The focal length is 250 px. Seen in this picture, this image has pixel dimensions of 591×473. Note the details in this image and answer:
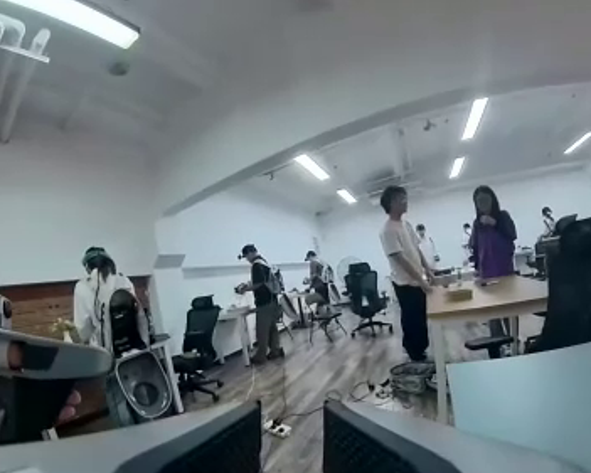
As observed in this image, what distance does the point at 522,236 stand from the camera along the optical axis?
12.210ft

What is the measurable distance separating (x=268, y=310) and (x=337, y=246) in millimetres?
2466

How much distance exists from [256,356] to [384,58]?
3.517 m

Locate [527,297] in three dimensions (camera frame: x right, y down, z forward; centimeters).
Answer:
(117.0, 26.0, 98.2)

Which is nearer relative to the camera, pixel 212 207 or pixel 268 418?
pixel 268 418

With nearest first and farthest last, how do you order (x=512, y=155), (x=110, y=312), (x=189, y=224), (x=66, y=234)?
(x=110, y=312) → (x=66, y=234) → (x=189, y=224) → (x=512, y=155)

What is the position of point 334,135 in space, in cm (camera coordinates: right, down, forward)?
(31.3, -83.2, 204.0)

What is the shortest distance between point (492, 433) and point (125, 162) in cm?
356.3

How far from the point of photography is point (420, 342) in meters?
1.999

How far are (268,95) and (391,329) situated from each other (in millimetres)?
3508

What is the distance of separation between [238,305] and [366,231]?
2.920 m

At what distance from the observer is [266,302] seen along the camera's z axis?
10.609 feet

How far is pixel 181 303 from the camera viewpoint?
2857 millimetres

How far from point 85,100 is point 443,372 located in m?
3.620

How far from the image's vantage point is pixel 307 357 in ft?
9.949

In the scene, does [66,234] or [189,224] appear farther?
[189,224]

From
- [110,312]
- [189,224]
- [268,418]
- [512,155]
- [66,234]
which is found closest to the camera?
[110,312]

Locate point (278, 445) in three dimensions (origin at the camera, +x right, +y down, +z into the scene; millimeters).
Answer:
(-108, 1316, 1276)

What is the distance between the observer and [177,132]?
9.185ft

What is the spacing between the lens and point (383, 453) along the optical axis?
5.7 centimetres

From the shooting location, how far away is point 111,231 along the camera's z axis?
2.360 metres

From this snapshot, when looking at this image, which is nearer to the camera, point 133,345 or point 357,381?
point 133,345

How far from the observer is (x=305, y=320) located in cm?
462.8
